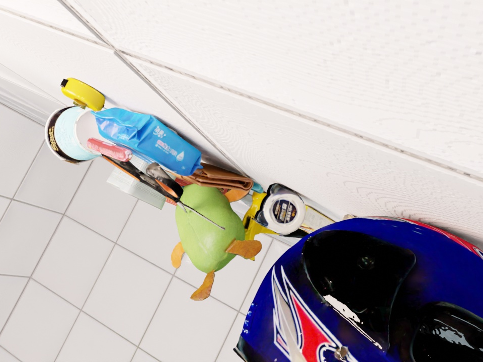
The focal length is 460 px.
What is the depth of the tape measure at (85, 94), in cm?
63.4
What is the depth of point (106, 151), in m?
0.633
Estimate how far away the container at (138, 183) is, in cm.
85.5
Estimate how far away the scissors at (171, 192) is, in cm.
70.2
